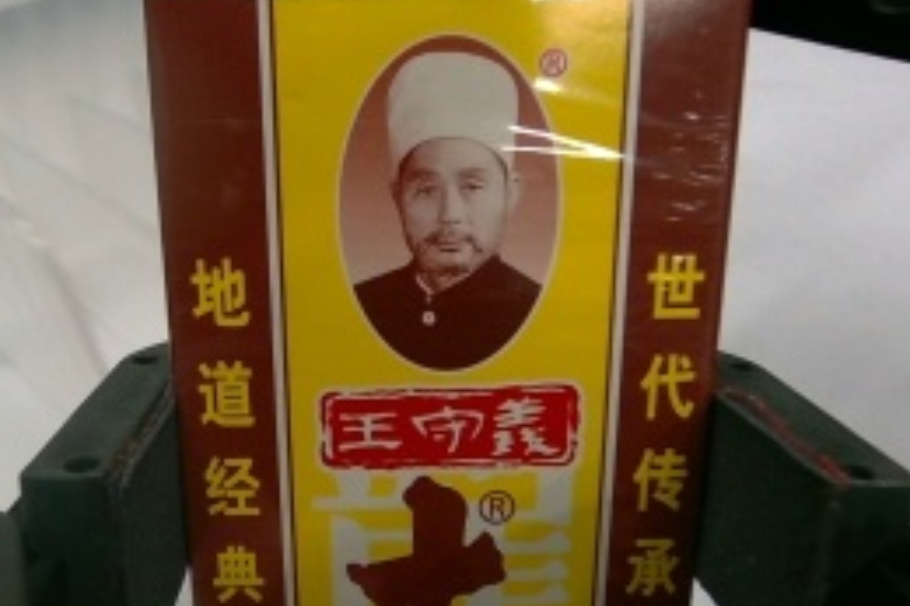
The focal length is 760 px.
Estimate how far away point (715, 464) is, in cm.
7.8
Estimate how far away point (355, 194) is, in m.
0.070
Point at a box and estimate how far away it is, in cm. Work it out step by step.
Location: (446, 96)
Endpoints: (173, 350), (712, 350)
Size in pixels = 712 − 173 = 539 px
True size ≈ 5.3 cm
Depth = focal length × true size / size in pixels = 760 × 5.3 / 539 = 7.5 cm
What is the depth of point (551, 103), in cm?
6.9
